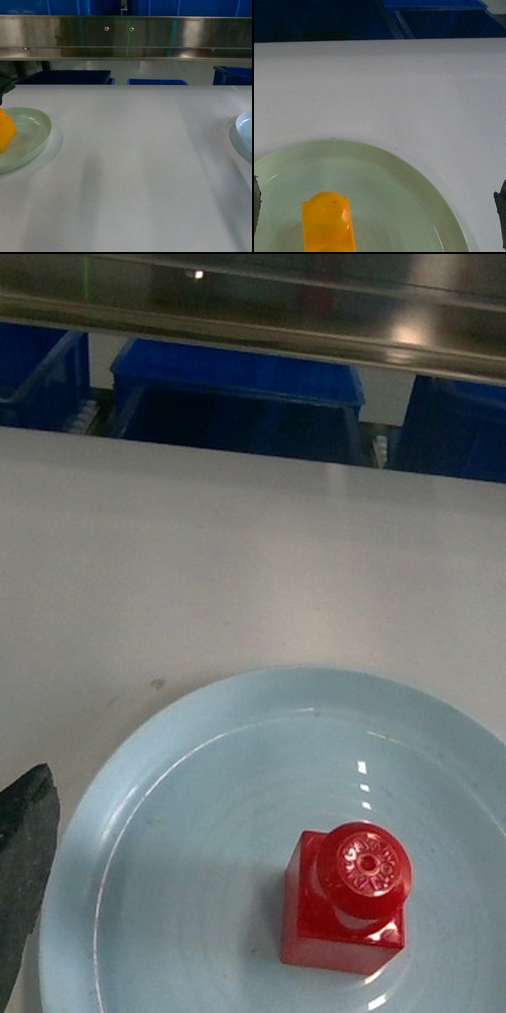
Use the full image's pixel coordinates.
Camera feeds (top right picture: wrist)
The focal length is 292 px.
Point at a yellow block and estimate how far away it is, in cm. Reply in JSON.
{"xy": [331, 245], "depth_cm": 15.5}
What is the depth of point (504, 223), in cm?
9.6
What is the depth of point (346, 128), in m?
0.277
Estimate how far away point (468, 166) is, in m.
0.259
